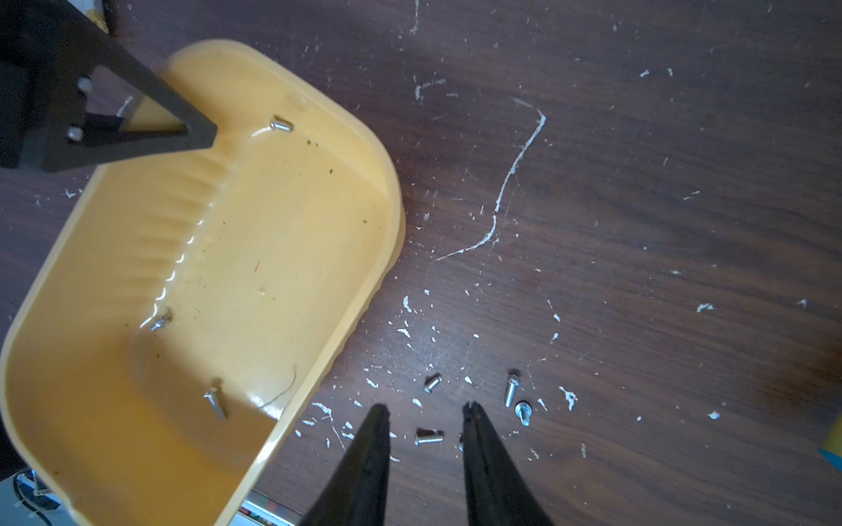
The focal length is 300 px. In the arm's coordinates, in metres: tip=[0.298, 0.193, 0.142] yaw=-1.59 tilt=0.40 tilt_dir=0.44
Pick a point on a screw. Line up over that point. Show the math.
Screw: pixel (513, 378)
Where the gripper would land: (455, 309)
Offset right in the picture ≈ 0.045 m
Offset up in the picture ≈ -0.046 m
Picture right, in the arm's axes = (cos(yaw), sin(yaw)) = (cos(-1.59), sin(-1.59)) = (-0.019, -1.000)
Picture up, in the arm's axes = (-sin(yaw), cos(yaw)) = (1.000, -0.019)
Move = offset right · picture right + offset up · picture up = 0.045 · (-0.019, -1.000) + (-0.046) · (1.000, -0.019) = (-0.047, -0.044) m
Target = tip + move = (0.298, 0.193) + (-0.047, -0.044) = (0.251, 0.149) m
Length of the move = √((-0.047)² + (-0.044)²) = 0.064 m
Lined up before the move (within 0.02 m)? 0.064 ≥ 0.02, so no
